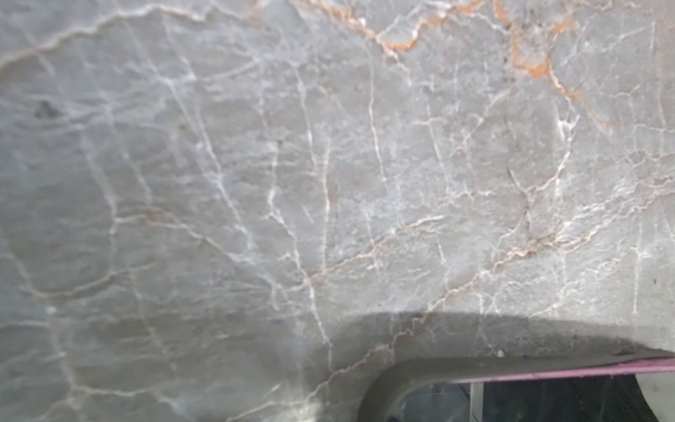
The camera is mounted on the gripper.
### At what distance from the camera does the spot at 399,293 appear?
101 mm

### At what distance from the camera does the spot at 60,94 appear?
76 mm

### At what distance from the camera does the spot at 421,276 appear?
103 mm

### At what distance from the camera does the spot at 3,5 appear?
74 mm

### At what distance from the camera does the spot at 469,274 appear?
109 mm

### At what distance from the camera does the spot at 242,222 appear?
87 mm

